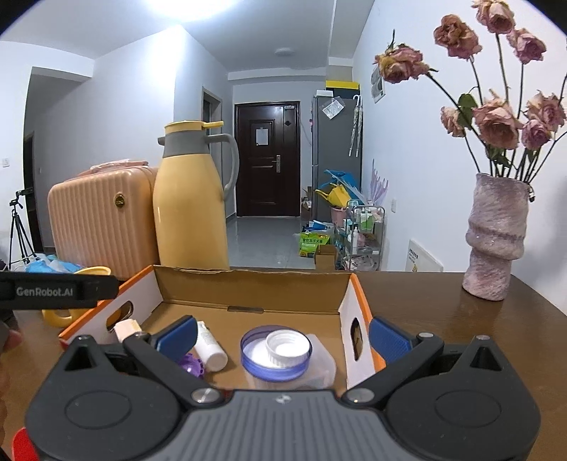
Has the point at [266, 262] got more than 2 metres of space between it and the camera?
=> yes
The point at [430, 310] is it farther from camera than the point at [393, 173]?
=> no
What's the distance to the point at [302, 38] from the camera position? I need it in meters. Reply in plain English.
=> 2.54 metres from the camera.
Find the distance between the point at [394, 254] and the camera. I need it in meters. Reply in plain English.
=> Around 1.71 metres.
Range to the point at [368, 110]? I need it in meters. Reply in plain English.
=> 2.26 metres, roughly.
